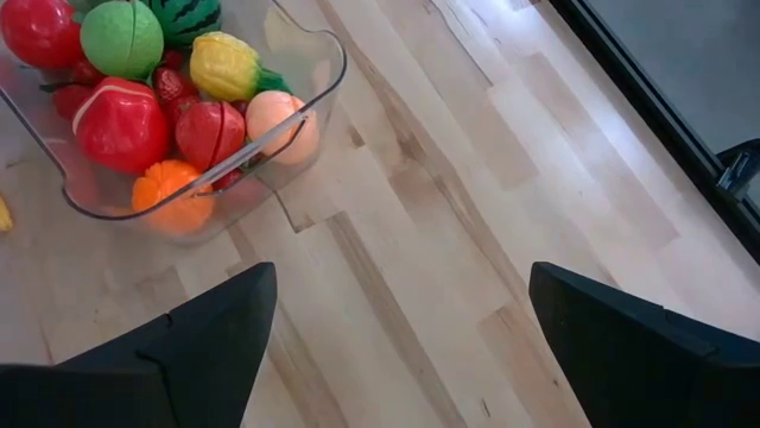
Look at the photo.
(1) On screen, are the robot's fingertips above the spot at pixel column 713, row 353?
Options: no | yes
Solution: yes
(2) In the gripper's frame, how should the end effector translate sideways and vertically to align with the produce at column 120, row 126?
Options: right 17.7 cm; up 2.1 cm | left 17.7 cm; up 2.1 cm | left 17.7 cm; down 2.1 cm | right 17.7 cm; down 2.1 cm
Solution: left 17.7 cm; up 2.1 cm
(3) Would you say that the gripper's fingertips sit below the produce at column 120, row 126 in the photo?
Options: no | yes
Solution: yes
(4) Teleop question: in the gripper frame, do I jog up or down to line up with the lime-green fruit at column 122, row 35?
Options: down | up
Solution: up
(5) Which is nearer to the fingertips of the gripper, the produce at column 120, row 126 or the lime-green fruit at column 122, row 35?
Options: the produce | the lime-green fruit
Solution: the produce
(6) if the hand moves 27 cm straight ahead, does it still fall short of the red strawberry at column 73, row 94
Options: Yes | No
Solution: No
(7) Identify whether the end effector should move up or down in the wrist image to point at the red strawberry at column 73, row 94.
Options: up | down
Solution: up
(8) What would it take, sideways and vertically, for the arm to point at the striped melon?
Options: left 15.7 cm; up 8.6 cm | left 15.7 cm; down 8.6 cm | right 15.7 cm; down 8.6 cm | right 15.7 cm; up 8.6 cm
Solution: left 15.7 cm; up 8.6 cm
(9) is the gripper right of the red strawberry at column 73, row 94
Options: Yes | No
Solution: Yes
